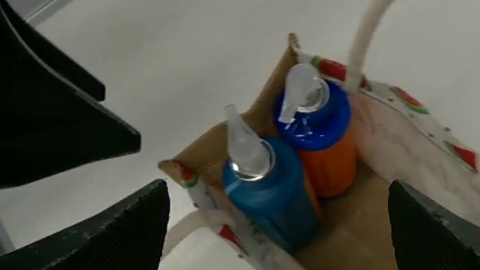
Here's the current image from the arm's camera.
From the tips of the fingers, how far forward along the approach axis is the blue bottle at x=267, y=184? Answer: 7.3 cm
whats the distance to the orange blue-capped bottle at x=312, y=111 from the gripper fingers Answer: 14.4 cm
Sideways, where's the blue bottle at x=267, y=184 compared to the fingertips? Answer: Left by 0.9 cm
